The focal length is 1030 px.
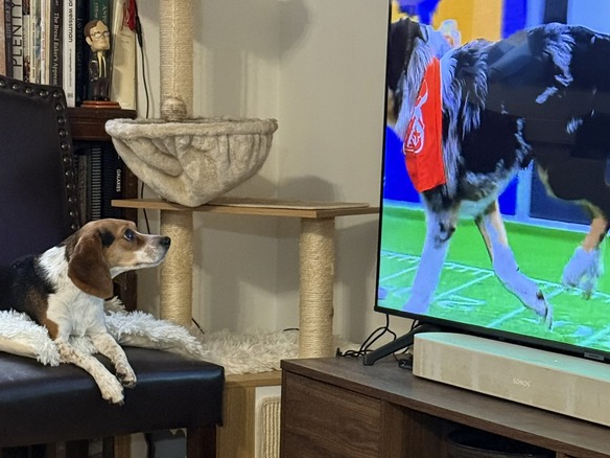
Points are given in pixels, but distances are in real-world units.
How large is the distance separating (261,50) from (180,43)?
625 millimetres

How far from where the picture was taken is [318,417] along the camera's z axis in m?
2.29

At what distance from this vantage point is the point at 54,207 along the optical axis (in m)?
2.66

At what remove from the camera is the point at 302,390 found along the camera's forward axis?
7.64 feet

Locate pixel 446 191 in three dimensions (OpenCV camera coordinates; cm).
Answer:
(32, -8, 229)

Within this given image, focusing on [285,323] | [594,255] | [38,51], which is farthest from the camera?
[285,323]

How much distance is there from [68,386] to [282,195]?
4.64 feet

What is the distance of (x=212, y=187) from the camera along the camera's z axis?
263 cm

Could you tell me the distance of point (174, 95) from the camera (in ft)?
9.06

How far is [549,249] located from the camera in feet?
6.75

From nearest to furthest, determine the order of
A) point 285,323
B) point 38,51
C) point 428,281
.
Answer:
point 428,281 → point 38,51 → point 285,323

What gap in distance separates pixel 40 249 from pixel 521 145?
4.10 feet

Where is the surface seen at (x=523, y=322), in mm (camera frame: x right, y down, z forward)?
(453, 194, 2124)

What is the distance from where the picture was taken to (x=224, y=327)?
335 cm

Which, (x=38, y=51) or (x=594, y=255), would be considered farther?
(x=38, y=51)

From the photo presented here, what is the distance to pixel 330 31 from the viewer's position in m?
3.14

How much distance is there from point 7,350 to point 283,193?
4.47ft

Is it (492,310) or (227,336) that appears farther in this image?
(227,336)

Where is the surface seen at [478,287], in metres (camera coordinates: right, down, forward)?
(0.38, 0.13, 2.22)

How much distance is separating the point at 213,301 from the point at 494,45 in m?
1.48

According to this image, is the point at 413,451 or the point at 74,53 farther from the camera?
the point at 74,53

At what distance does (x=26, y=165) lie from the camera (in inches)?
103

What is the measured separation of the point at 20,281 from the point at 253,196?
1.15m
